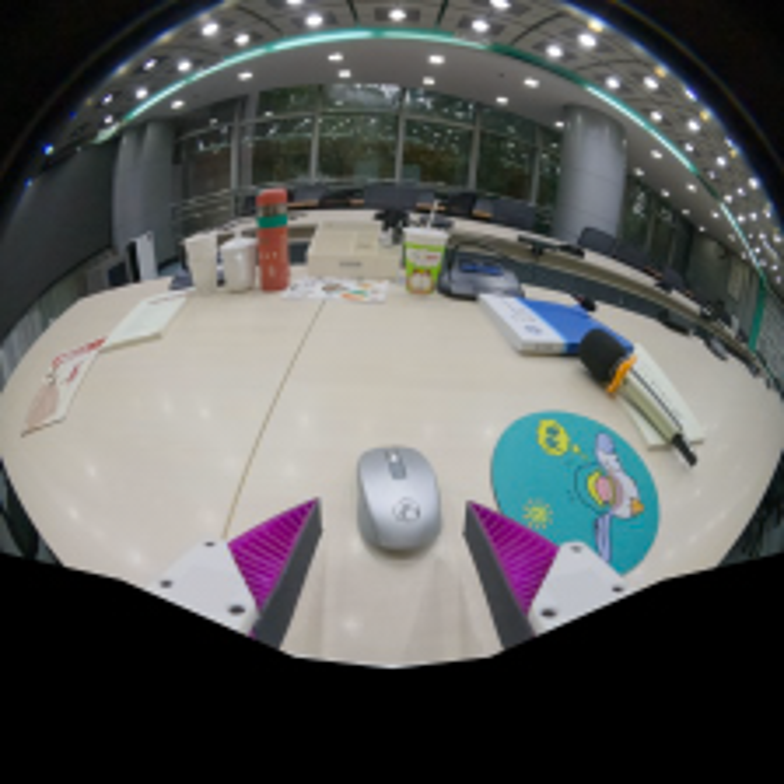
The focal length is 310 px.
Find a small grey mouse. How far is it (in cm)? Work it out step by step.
Position in the image: (397, 491)
Edge pixels: (358, 500), (439, 500)
Size in pixels = 439 - 358 = 81 px
Real size ~ 5.8 cm
Distance = focal length * real size / size in pixels = 310 * 5.8 / 81 = 22.2 cm
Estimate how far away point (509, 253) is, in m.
1.584
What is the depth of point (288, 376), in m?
0.364
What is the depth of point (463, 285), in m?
0.614
